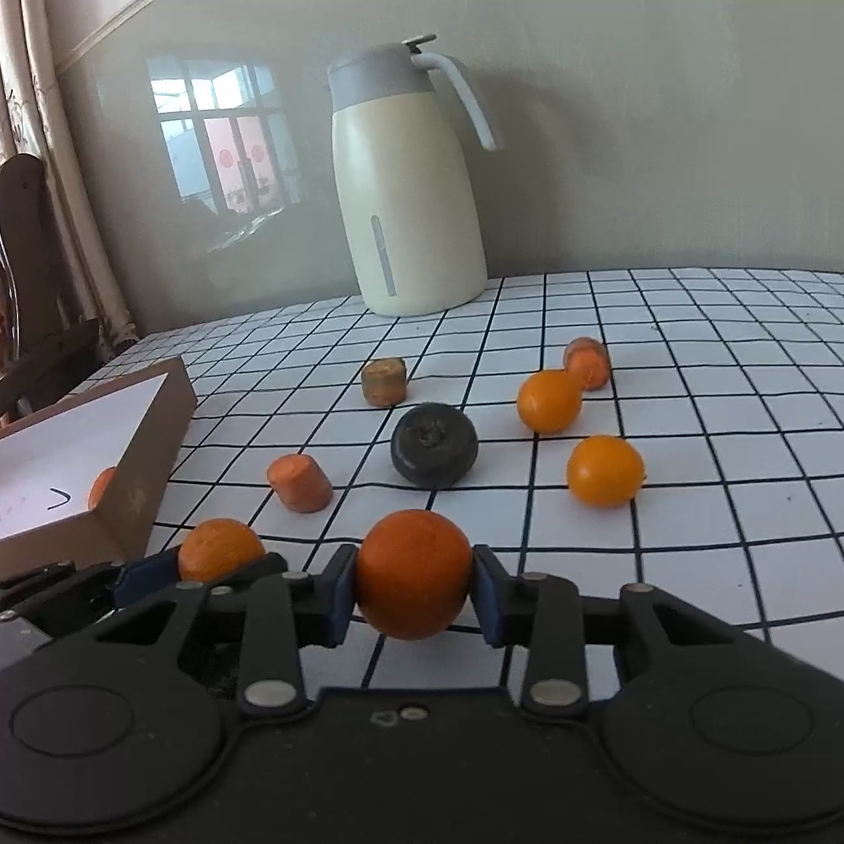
With two side-by-side cameras at this spot, which would have the smaller pixel offset between views: the cream thermos jug or the dark round fruit seen at <435, 437>?
=> the cream thermos jug
If you extend the line from the brownish carrot chunk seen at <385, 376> through the small orange seen at <605, 467> beyond the small orange seen at <605, 467>, does it keep heading left or right horizontally?
=> right
Does nudging the small orange seen at <605, 467> on its right side, as the camera sees it, move it farther or closer, relative to the smoother orange seen at <413, 561>?
=> closer
If the lens is focused on the small orange seen at <605, 467>, should I tell the photographer to turn the focus farther or nearer to sharpen the cream thermos jug?
=> farther
